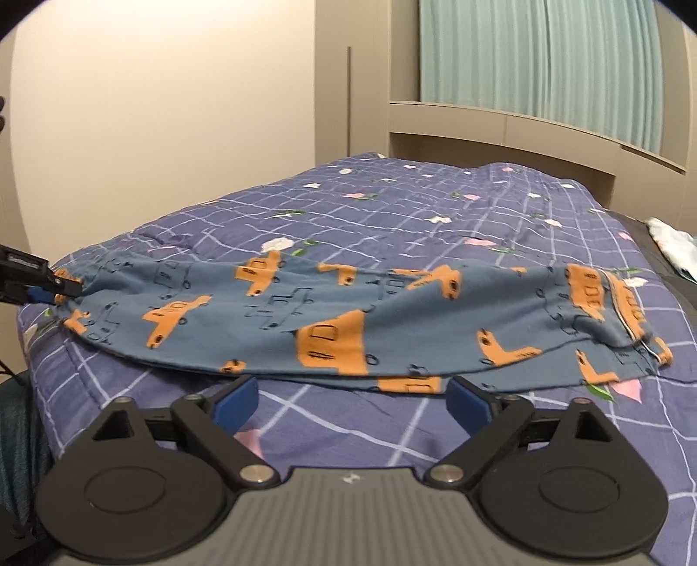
### Determine whether the spot at pixel (223, 353) or the spot at pixel (398, 124) is closer to the camera.
the spot at pixel (223, 353)

### Depth of the spot at pixel (121, 259) from the viewer?
roughly 33.1 cm

### The spot at pixel (597, 272) is how far from the camera?
roughly 27.0 cm

### How far is the spot at pixel (597, 272) to the spot at pixel (94, 233)?
roughly 156.9 cm

### Give me the depth of the spot at pixel (534, 79).
roughly 150.2 cm

